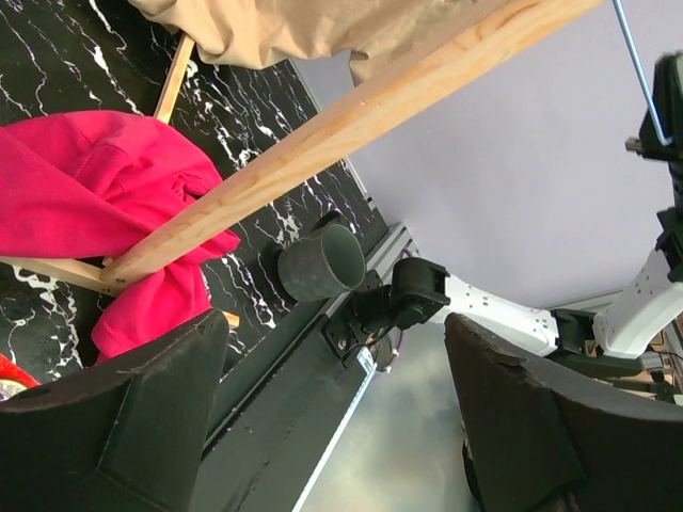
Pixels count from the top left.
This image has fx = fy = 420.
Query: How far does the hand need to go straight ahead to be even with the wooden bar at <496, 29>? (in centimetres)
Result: 9.2cm along the approach axis.
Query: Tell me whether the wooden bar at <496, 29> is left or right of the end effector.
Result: Hmm, right.
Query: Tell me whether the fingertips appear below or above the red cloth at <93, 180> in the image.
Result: In the image, the fingertips are below the red cloth at <93, 180>.
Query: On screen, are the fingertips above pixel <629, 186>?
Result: No.
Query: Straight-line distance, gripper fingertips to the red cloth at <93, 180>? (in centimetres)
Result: Around 26.6cm, I'd say.
